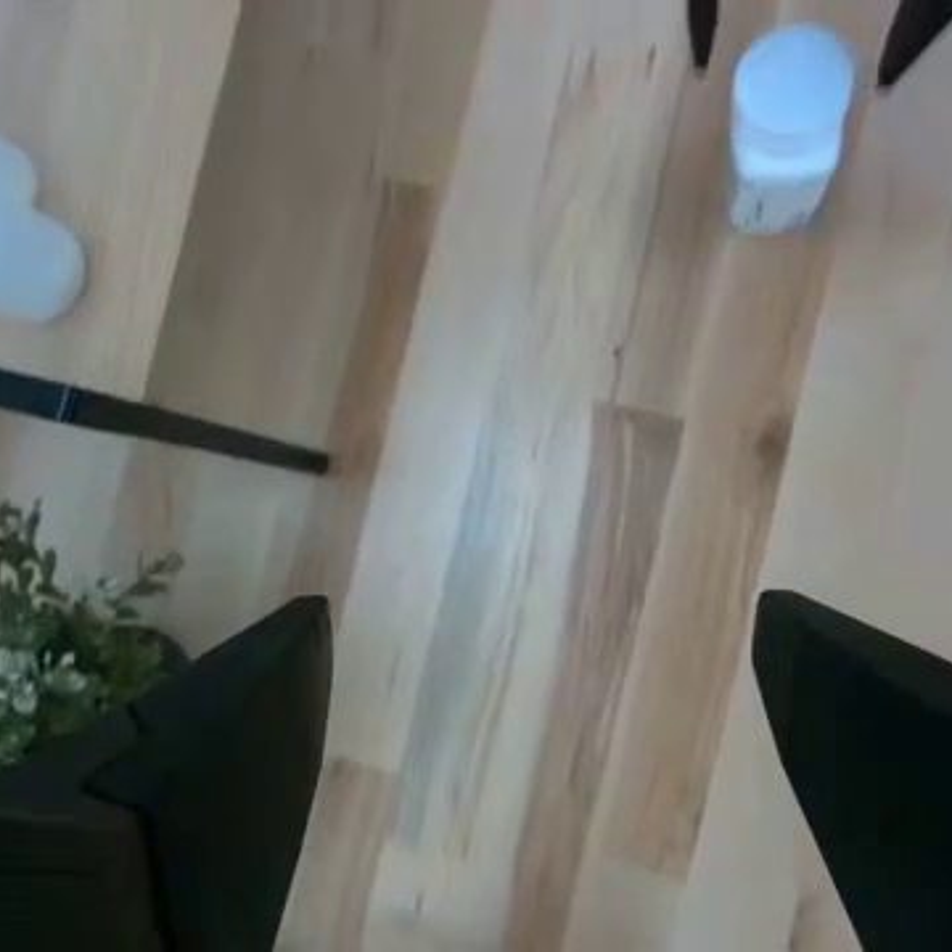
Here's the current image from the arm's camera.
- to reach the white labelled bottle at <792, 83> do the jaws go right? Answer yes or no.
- yes
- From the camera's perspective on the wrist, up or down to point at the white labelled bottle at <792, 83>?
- up
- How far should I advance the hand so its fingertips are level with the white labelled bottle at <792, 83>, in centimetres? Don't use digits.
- twenty-two centimetres
